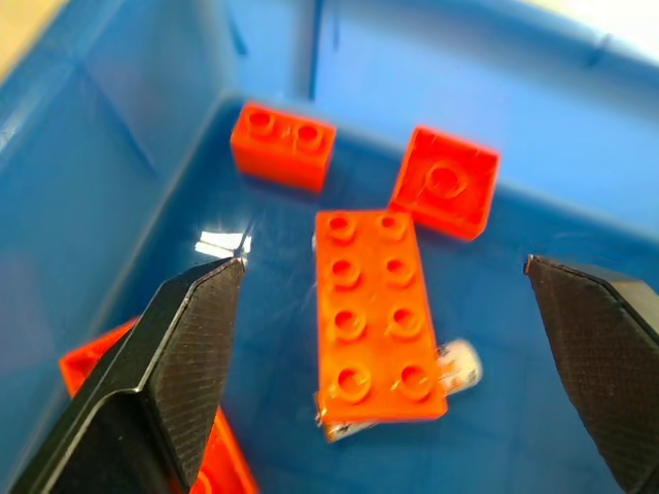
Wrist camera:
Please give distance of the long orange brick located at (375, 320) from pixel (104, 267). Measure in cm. 9.0
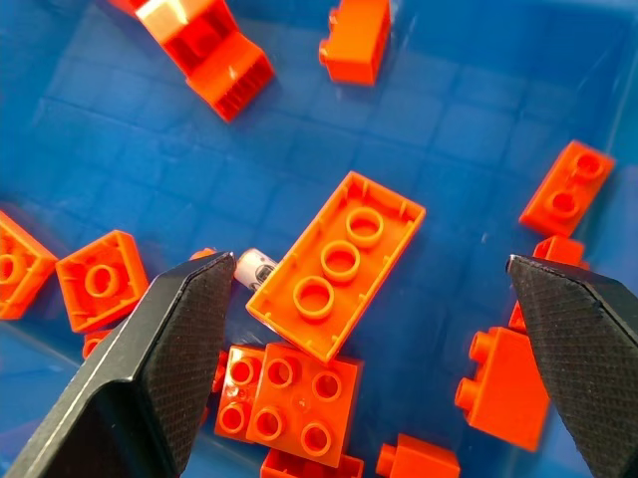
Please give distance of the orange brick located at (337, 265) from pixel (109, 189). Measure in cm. 11.9
